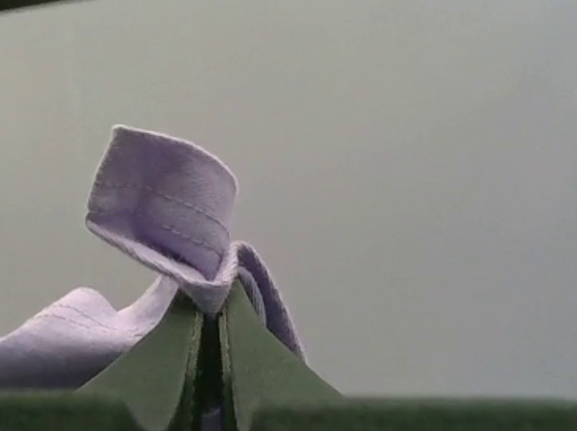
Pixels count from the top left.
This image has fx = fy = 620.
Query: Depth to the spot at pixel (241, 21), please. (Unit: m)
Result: About 0.921 m.
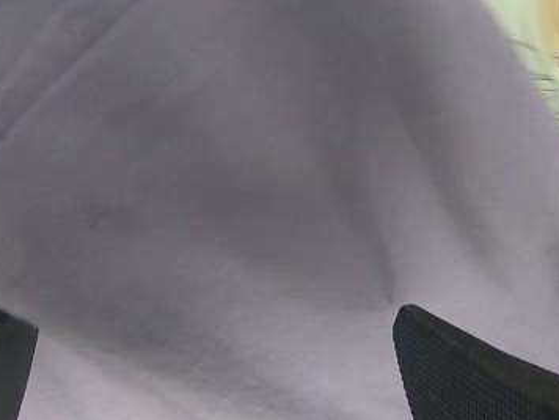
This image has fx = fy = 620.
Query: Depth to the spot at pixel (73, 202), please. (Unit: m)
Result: About 0.132 m.
